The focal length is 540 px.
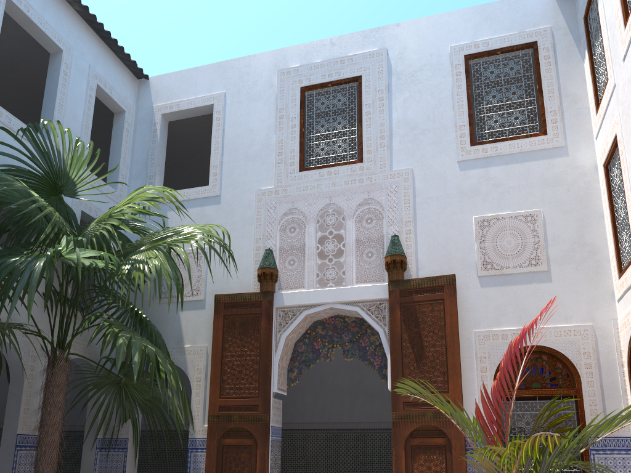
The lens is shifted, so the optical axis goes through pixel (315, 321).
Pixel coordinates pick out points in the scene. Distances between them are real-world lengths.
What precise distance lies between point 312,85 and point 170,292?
9.78ft

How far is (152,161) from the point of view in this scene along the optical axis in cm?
591

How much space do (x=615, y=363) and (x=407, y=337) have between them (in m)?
1.59

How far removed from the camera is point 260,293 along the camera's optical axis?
16.6 feet

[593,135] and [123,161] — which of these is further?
[123,161]

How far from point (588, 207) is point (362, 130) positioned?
2166 millimetres

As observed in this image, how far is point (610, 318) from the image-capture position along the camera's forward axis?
166 inches

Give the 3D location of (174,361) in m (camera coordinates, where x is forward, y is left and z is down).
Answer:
(5.23, 1.37, 0.39)

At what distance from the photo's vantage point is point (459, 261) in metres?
4.66

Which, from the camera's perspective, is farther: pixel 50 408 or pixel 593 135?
pixel 593 135

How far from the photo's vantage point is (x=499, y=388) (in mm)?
3531

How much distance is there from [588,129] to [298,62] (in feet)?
9.60

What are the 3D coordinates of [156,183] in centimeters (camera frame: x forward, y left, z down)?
(584, 172, -149)

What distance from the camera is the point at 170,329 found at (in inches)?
210

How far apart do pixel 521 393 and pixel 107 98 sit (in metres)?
5.09

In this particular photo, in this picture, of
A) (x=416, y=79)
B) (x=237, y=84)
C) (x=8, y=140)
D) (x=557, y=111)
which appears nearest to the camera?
(x=8, y=140)

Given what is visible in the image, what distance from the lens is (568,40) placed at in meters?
4.85

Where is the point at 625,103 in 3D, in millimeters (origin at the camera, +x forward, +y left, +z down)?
(3662, -2101, -1479)

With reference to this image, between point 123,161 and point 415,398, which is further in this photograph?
point 123,161

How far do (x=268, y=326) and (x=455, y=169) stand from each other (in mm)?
2213

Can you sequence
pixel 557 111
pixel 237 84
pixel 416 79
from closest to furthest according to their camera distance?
pixel 557 111, pixel 416 79, pixel 237 84

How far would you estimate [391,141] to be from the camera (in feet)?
16.8

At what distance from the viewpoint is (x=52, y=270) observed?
12.5 feet
